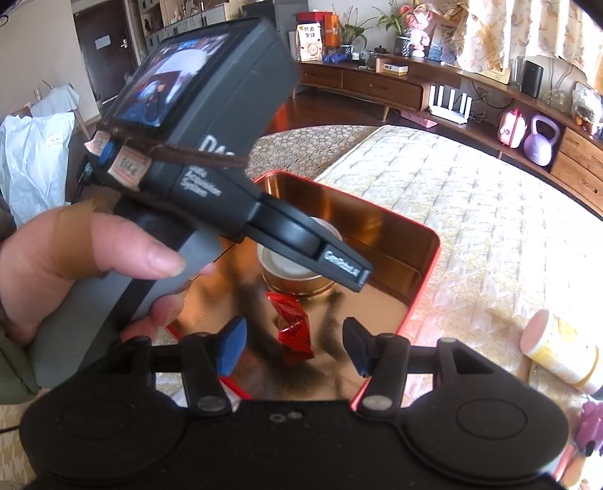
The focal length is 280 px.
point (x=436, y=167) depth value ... 37.6 centimetres
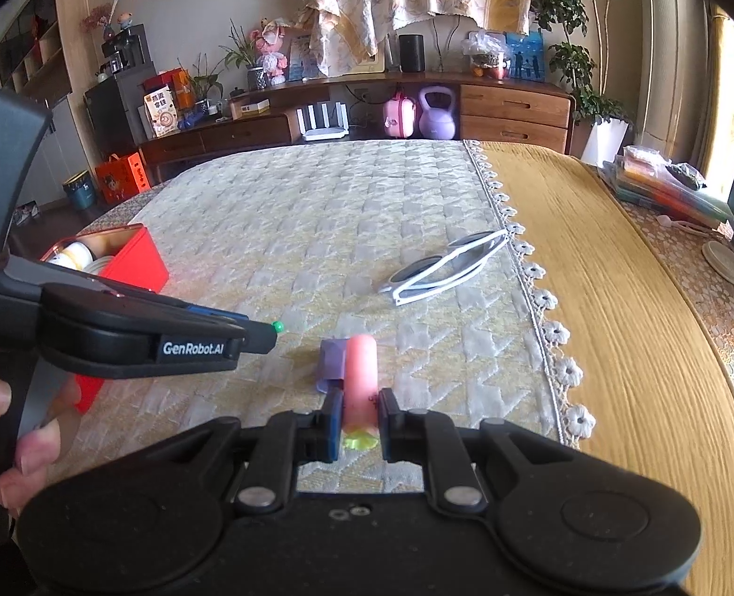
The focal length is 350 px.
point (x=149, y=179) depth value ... 194.6 centimetres
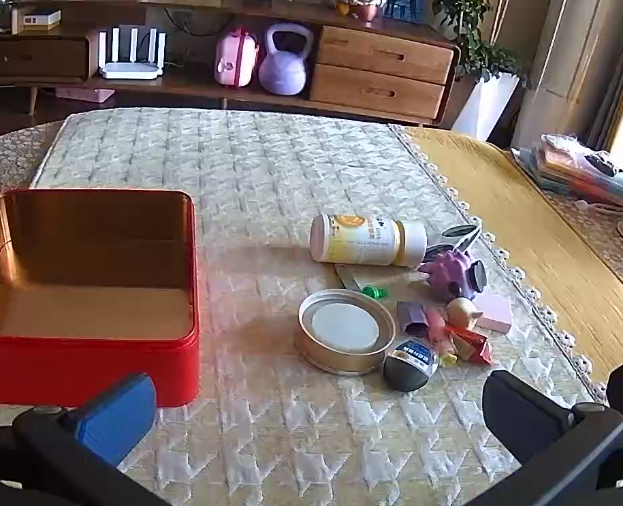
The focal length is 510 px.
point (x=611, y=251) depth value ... 62.4 centimetres
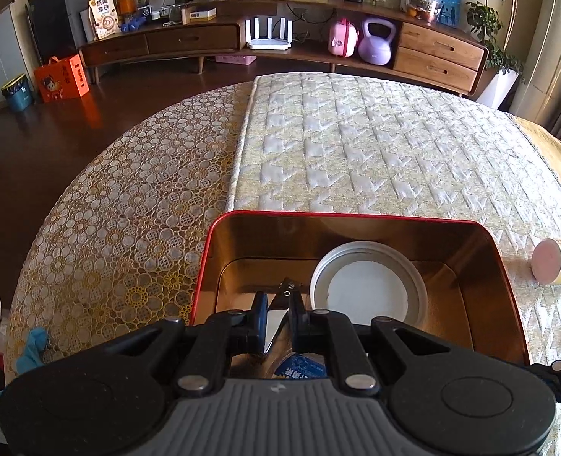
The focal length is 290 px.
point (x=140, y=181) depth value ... 26.7 centimetres
